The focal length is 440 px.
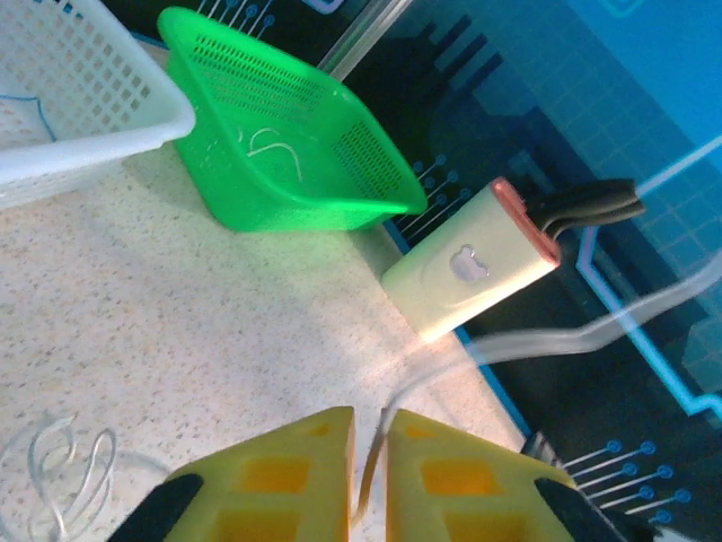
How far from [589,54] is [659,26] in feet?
0.272

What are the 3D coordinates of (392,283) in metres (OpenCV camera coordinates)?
(0.043, 0.019, 0.611)

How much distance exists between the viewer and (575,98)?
2.071 ft

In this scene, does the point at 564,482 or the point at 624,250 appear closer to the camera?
the point at 564,482

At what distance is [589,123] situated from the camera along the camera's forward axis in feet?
2.049

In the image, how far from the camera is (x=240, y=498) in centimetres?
5.9

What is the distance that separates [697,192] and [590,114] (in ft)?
0.570

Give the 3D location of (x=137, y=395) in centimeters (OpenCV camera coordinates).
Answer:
(-15.1, 8.5, 29.5)

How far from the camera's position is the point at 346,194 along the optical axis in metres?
0.689

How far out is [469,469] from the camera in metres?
0.070

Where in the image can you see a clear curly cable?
(67, 465)

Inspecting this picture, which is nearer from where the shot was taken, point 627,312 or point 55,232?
point 55,232

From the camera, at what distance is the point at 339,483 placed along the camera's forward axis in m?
0.063

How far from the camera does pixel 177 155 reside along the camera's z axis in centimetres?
47.0

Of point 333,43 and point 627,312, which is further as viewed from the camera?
point 333,43

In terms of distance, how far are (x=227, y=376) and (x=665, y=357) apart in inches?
23.06

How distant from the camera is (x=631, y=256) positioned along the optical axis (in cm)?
61.3

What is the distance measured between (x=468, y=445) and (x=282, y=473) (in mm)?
31
